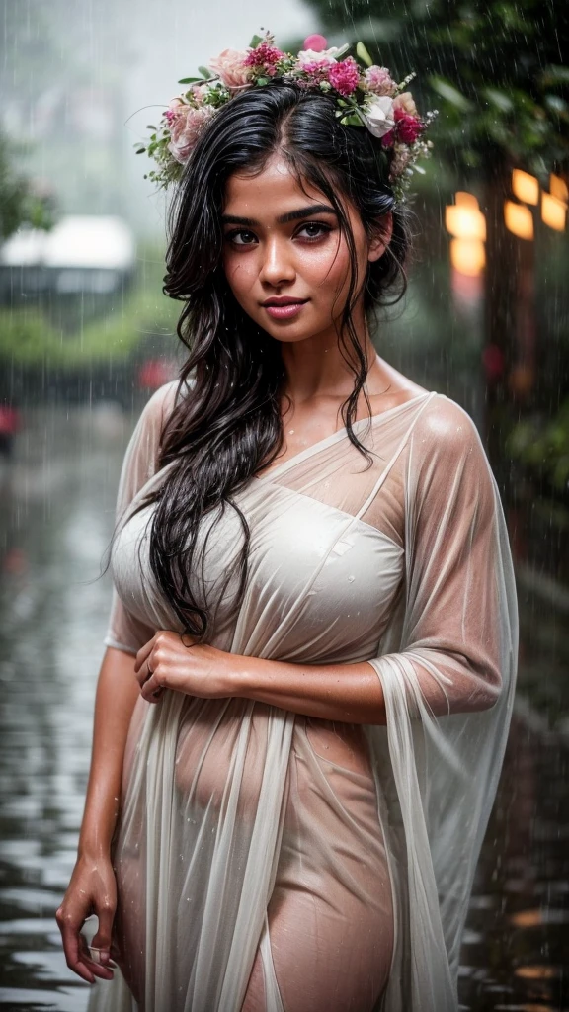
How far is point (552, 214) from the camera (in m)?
3.523
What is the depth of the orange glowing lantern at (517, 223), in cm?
369.5
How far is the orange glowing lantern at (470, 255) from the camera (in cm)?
376.2
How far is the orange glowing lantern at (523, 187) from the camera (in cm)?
336.1
